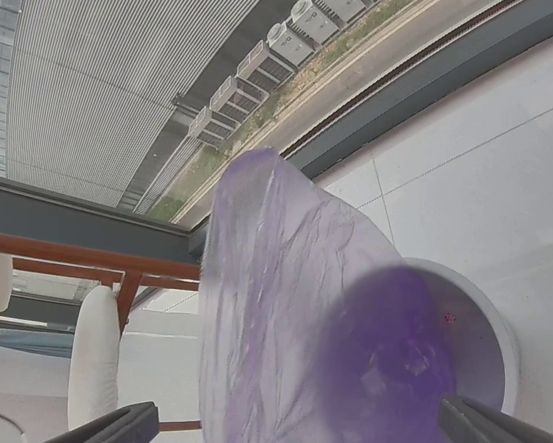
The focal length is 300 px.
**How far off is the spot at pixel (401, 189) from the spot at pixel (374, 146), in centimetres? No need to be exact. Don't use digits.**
fourteen centimetres

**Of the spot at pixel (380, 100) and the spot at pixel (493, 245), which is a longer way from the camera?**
the spot at pixel (380, 100)

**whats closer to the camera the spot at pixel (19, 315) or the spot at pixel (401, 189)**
the spot at pixel (401, 189)

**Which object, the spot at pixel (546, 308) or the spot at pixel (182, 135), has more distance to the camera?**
the spot at pixel (182, 135)

